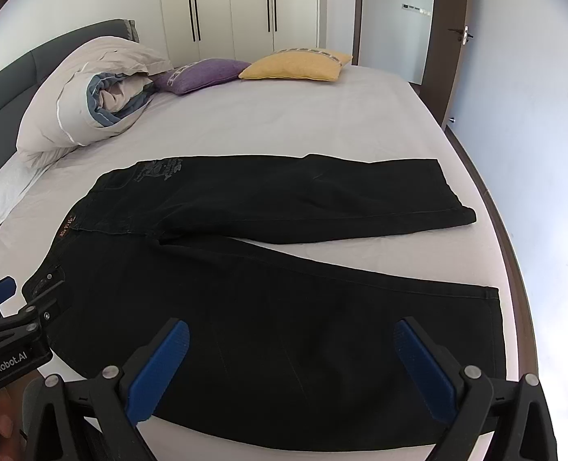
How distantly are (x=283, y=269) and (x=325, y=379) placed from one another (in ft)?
0.43

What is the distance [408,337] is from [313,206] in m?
0.28

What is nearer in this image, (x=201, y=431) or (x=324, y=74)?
(x=201, y=431)

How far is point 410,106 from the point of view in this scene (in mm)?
701

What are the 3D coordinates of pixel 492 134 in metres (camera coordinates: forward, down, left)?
(1.050, -0.606, -1.258)

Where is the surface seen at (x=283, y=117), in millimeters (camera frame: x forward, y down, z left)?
(622, -300, 3)

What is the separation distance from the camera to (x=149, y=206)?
38.1 cm

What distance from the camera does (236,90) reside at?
2.674ft

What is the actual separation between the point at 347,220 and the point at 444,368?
281 mm

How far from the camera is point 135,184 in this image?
43.0 centimetres

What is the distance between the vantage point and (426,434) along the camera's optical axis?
0.14 metres

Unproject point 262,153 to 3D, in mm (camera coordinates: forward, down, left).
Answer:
(510, -162, 45)

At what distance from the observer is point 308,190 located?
38.6cm

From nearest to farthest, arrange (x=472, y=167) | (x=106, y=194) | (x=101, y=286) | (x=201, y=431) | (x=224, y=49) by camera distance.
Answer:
(x=201, y=431)
(x=101, y=286)
(x=106, y=194)
(x=472, y=167)
(x=224, y=49)

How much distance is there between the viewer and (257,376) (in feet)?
0.67

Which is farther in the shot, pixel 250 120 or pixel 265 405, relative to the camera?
pixel 250 120

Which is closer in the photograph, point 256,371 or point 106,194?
point 256,371

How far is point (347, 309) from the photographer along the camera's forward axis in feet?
0.79

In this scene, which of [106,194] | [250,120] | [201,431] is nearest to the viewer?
[201,431]

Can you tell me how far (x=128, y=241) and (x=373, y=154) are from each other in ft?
1.60

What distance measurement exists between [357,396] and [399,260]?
17.3cm

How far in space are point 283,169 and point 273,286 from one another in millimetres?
236

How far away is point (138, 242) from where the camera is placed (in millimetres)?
324
